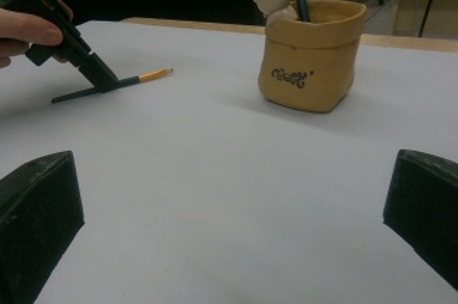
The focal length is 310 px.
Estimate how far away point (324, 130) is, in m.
0.248
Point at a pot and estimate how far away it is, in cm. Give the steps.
Position in the image: (310, 58)
Edges: (265, 46), (354, 61)
Size in the image = sqrt((354 - 265)**2 + (61 - 46)**2) = 90 px
Actual size ~ 7.4 cm
Depth = focal length * actual size / size in the image = 310 * 7.4 / 90 = 25.5 cm
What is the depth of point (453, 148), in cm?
20.7
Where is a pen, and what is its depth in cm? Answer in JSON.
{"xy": [140, 78], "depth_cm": 37.6}
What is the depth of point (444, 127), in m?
0.227
